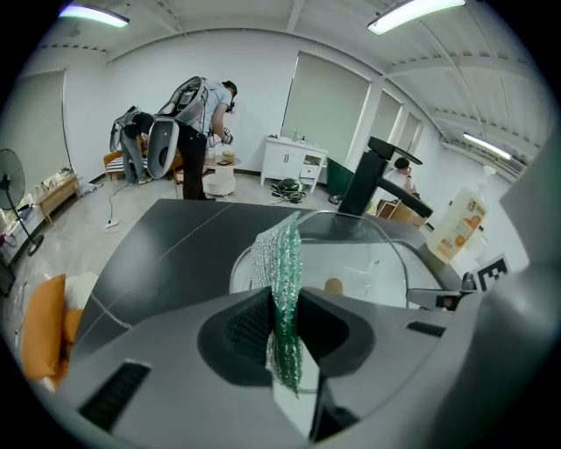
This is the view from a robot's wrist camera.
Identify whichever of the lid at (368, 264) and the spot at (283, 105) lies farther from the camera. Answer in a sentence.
The spot at (283, 105) sits farther back.
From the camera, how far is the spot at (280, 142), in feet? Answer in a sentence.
I'd say 5.9 feet.
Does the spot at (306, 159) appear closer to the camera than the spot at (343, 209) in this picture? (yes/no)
No.
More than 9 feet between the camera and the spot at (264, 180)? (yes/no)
No.
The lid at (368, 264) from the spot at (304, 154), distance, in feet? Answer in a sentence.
That's roughly 6.8 feet.
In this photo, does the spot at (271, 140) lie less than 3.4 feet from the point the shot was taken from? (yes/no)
No.
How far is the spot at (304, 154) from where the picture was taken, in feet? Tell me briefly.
Roughly 6.4 feet.
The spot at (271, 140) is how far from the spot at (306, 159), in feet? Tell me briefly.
2.2 feet or so.
